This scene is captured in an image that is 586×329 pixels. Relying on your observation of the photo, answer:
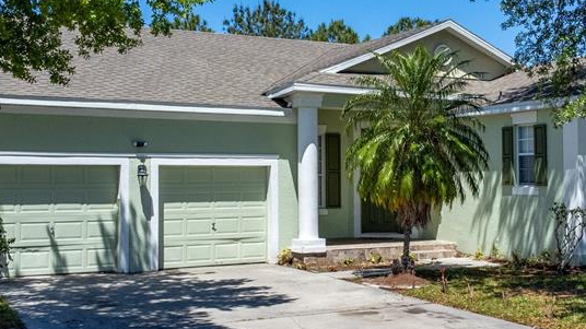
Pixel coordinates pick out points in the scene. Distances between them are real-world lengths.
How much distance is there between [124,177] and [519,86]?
26.7 ft

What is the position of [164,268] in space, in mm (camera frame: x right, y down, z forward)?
(-2406, 1960, 14048)

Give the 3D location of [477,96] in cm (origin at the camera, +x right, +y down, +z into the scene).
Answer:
(326, -120, 1275)

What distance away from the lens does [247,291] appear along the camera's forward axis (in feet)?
37.6

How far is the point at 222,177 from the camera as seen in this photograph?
1461cm

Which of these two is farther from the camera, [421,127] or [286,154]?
[286,154]

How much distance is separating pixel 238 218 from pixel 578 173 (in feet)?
21.5

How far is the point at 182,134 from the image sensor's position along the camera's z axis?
13997 millimetres

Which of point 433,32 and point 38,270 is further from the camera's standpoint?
point 433,32

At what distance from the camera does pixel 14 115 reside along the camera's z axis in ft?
42.0

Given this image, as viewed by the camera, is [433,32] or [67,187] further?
[433,32]

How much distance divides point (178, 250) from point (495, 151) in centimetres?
663

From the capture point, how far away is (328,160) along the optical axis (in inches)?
652

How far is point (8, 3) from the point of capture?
7.79m

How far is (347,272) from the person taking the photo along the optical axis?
44.2 feet

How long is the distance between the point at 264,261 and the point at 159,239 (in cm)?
223

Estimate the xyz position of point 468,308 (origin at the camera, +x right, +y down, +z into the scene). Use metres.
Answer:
(2.37, 1.95, 9.74)

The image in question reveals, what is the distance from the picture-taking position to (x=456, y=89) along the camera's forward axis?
502 inches

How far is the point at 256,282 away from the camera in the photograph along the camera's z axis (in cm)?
1236

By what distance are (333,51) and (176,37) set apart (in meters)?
3.78

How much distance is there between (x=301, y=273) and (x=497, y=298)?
13.5 ft
